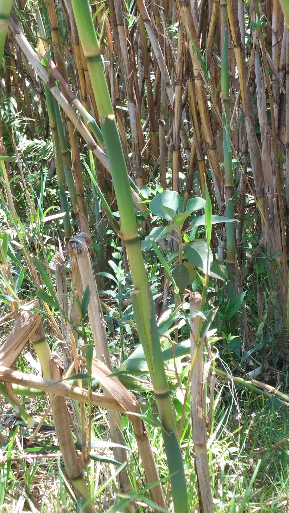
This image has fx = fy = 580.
(1) Depth of point [263, 179] minus depth of the broad green leaf near [214, 220] (metres)? Round it. Leave out the unit.
Solution: 0.6
(2) Could you figure out which of point [264, 203] and the bent dry stalk near [61, 418] is farther away?
Solution: point [264, 203]
(3) Is the camera more than 0.8 metres away from point [227, 21]? Reply YES or NO.
Solution: YES
(4) Looking at this photo, what's the depth of point [28, 382] (metres)? Round it. Leave out the unit.
Solution: 1.1
(5) Checking: how far is the broad green leaf near [214, 220] from the bent dry stalk near [61, 418] (metres)? Round it. Leave out the unit.
Solution: 0.7
(6) Let me check the distance from point [227, 21] to point [263, 179]. Report lengths in metres. Round it. Leave out the unit.
Solution: 0.6
